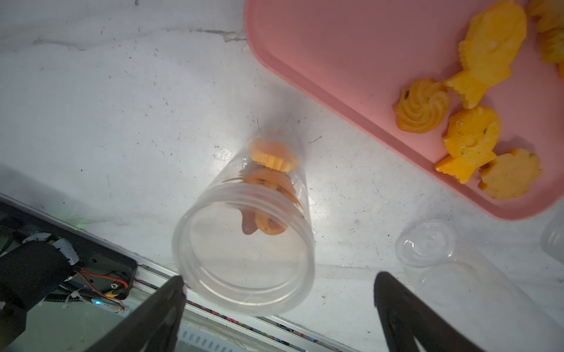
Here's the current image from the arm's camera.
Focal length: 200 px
Find the depth of point [385, 43]. Roughly is fine. Reply in plain English.
Answer: I'd say 154 mm.
Find the depth of point [113, 196]. Roughly is fine. Reply in plain English.
Answer: I'd say 231 mm.
Find the depth of point [488, 165]. Roughly is fine. Reply in plain English.
Answer: I'd say 171 mm.
Find the depth of point [125, 270]. Roughly is fine. Reply in plain English.
Answer: I'd say 263 mm.
